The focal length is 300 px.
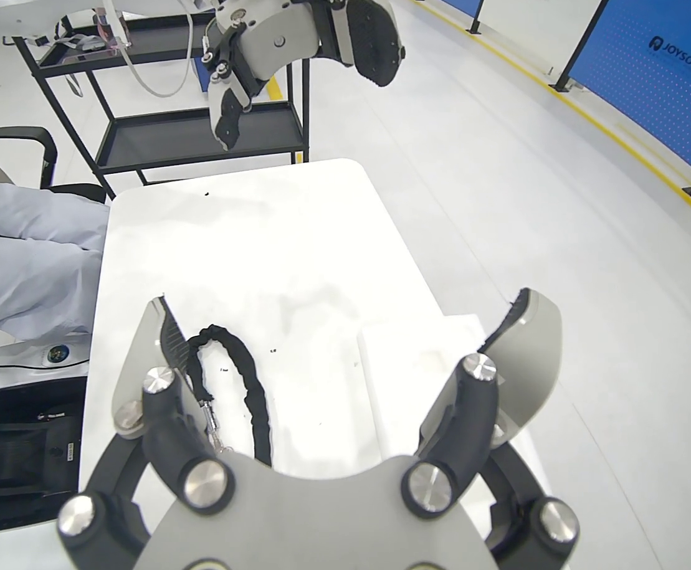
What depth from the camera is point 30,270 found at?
57.6 cm

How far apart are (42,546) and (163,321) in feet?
2.545

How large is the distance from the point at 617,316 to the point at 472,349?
4.516ft

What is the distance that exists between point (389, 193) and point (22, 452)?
5.645ft

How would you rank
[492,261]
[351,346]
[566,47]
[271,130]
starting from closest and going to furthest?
[351,346] → [271,130] → [492,261] → [566,47]

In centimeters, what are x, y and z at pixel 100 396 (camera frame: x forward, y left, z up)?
(41.4, 37.1, -16.9)

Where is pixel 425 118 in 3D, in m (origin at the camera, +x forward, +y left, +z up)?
(2.192, -0.589, 1.238)

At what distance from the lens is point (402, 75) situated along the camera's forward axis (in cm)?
259.7

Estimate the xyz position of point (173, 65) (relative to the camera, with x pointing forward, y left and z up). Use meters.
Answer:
(2.239, 1.412, 1.805)

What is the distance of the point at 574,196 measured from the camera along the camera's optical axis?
1.846m

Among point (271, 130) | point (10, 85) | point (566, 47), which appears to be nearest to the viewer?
point (271, 130)

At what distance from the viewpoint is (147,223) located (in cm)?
59.7

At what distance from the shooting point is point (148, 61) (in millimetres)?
767

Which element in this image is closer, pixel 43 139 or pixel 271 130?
pixel 43 139

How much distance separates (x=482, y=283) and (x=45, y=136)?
5.388 ft

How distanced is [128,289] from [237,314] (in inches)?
8.26

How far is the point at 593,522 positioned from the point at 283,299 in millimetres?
1228

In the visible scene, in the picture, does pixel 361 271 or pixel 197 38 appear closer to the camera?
pixel 361 271

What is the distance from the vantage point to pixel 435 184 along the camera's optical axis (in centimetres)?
176.3

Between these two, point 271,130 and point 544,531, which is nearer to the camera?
point 544,531

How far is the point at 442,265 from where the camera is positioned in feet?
4.677

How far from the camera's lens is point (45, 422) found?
641 millimetres

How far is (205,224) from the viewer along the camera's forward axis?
61.0 cm
